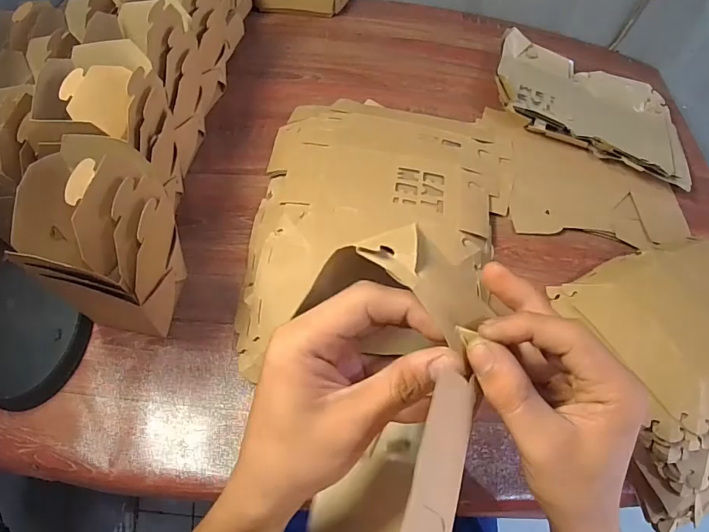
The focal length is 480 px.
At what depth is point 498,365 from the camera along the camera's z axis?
197 mm

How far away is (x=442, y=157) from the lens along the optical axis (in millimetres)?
508

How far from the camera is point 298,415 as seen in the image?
0.197m

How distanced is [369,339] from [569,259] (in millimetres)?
333

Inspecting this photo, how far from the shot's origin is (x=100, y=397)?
37.6cm

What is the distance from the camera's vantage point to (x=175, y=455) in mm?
356

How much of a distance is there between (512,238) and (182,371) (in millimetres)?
355

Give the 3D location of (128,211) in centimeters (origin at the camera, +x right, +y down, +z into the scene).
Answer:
(-15.5, -4.2, 29.8)

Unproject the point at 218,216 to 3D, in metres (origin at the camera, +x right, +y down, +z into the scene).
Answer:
(-0.144, -0.055, 0.487)

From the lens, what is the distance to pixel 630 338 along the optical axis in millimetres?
354

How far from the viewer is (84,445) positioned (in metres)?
0.351

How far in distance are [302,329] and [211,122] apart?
1.489ft

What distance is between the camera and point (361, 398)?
7.86 inches

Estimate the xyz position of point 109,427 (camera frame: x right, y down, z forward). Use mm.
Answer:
(-223, 130, 363)

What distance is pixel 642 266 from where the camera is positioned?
41.9 cm
